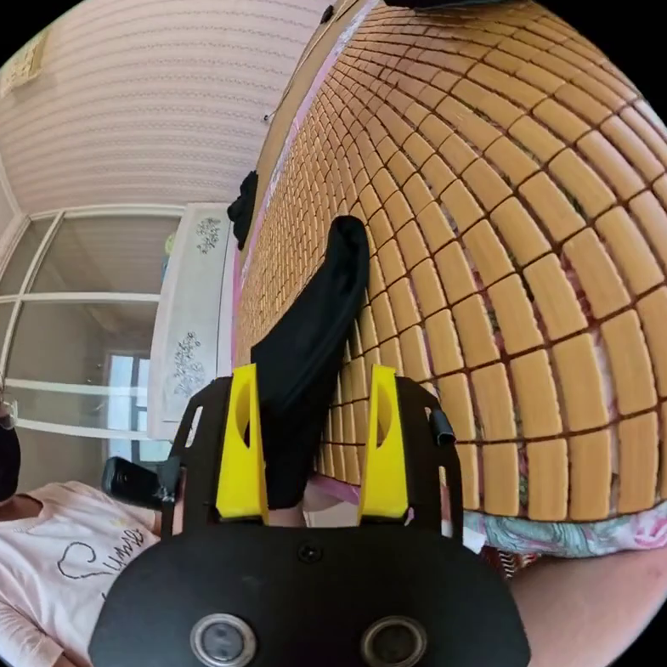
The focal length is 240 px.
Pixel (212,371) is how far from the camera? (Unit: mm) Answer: The depth is 1236 millimeters.
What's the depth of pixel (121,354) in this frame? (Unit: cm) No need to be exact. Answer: Approximately 123 centimeters.
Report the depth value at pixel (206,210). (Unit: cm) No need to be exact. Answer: Looks like 155 centimeters.
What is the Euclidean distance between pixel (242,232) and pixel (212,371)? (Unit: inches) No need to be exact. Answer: Approximately 33 inches.
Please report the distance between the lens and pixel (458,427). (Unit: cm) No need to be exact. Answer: I'd say 12 centimeters.
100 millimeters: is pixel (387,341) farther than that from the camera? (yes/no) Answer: Yes.
